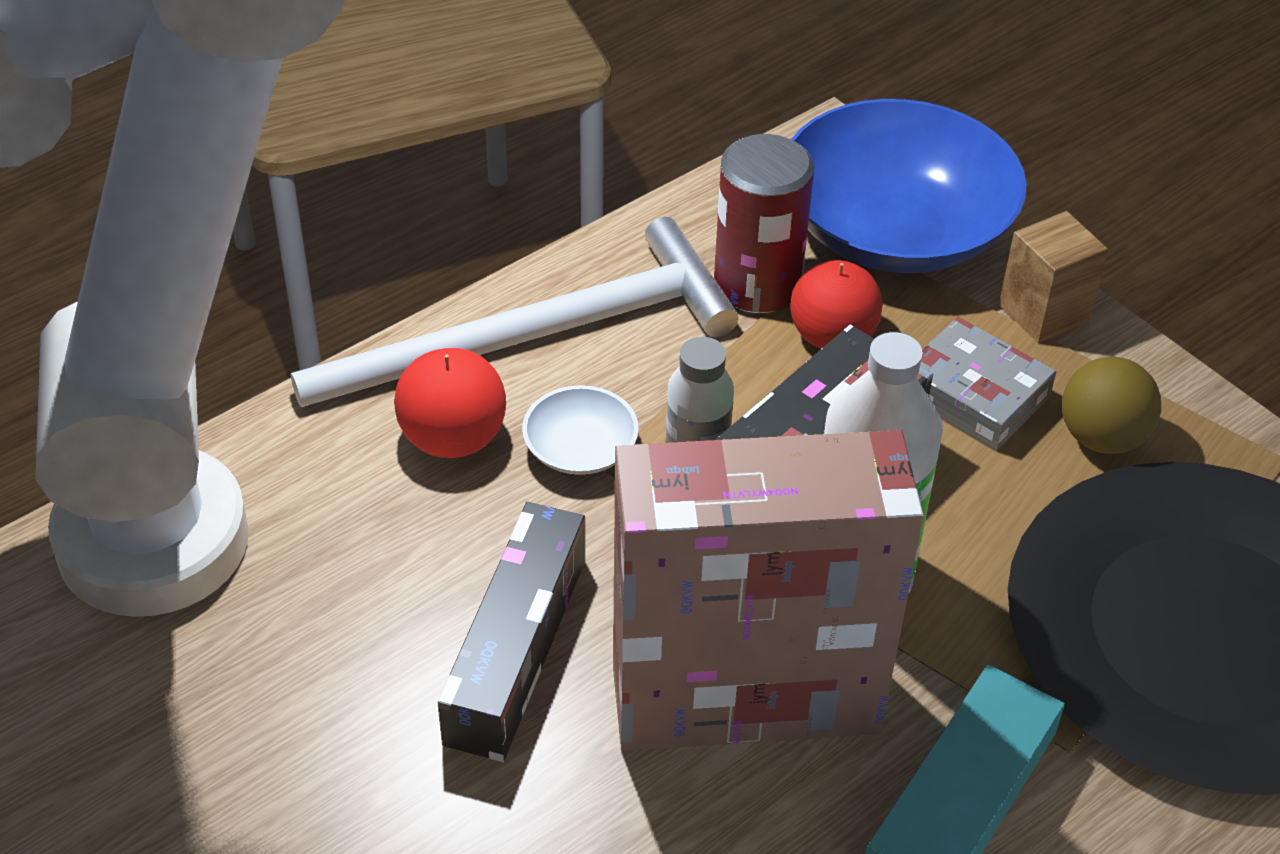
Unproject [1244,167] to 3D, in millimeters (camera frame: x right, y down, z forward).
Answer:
(906, -389, 2887)

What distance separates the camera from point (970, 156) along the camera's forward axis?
4.939ft

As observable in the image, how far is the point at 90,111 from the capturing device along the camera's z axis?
2.932 metres

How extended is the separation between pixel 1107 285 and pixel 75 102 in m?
1.568

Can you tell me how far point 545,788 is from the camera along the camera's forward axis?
115.0 centimetres

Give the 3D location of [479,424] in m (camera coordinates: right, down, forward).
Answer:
(-0.107, -0.002, 1.288)

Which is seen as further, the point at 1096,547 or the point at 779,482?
the point at 1096,547

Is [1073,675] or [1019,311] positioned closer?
[1073,675]

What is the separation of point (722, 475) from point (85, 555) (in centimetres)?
43.7

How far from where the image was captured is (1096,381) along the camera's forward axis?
1298mm

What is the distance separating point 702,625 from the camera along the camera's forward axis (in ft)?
3.547

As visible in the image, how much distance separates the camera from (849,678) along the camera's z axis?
113.3 cm

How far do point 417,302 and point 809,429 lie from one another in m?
1.480

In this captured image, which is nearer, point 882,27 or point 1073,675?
point 1073,675

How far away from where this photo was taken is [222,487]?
49.61 inches

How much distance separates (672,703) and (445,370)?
0.292 m

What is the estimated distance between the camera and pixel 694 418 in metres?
1.264
